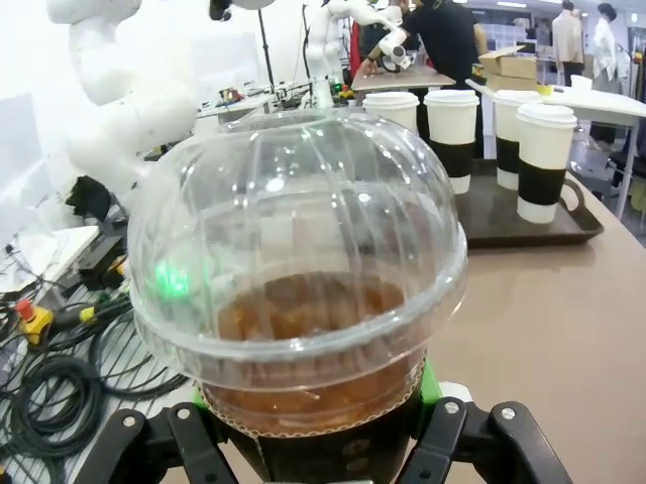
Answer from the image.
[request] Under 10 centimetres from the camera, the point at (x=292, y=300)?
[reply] Yes.
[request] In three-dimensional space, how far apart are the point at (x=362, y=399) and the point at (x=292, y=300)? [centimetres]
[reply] Straight line: 3.3 centimetres.
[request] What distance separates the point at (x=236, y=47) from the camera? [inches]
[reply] Around 81.6 inches.
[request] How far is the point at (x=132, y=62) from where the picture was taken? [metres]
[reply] I'd estimate 0.541 metres.
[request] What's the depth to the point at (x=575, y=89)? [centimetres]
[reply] That's 159.4 centimetres.
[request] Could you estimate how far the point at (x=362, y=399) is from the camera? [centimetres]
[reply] I'd say 8.7 centimetres.
